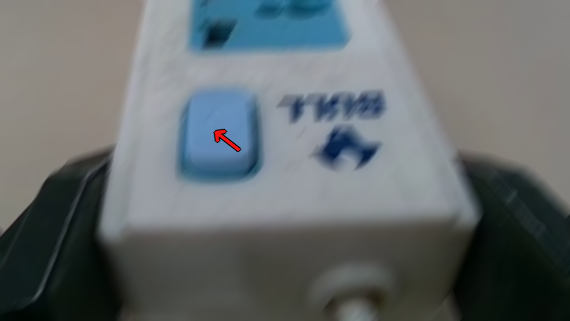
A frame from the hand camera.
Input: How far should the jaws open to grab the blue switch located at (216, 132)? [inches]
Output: 0.5 inches
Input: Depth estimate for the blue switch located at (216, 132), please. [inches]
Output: 3.0 inches
